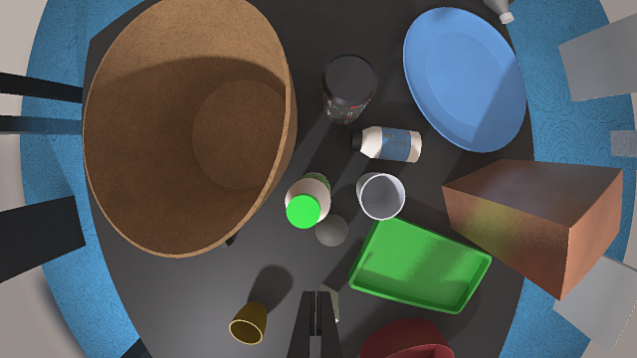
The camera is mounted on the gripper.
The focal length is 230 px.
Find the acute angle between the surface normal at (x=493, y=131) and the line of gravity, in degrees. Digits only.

16

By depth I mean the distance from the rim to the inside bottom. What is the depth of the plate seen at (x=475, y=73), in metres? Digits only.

0.017

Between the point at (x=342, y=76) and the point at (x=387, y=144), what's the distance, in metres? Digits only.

0.124

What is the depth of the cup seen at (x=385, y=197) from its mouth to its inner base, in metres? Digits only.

0.074

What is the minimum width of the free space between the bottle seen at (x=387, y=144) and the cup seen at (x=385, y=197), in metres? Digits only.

0.019

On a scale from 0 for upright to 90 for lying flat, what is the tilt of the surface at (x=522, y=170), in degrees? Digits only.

0

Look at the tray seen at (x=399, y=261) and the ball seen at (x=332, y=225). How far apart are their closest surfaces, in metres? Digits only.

0.035

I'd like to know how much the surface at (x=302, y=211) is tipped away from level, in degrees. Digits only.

0

